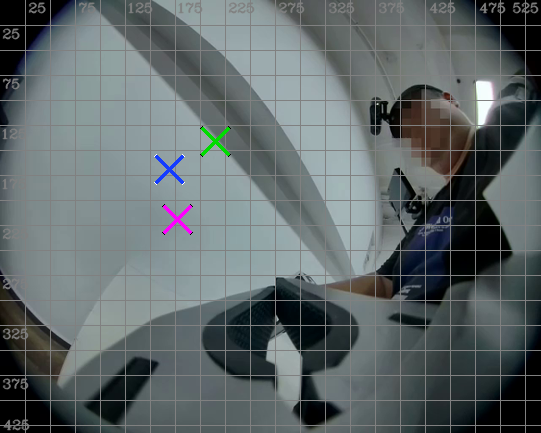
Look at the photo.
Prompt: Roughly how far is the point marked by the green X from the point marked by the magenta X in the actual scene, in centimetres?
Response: roughly 32.0 centimetres

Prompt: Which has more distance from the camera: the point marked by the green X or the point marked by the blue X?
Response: the point marked by the green X

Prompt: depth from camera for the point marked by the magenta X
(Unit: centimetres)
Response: roughly 38.5 centimetres

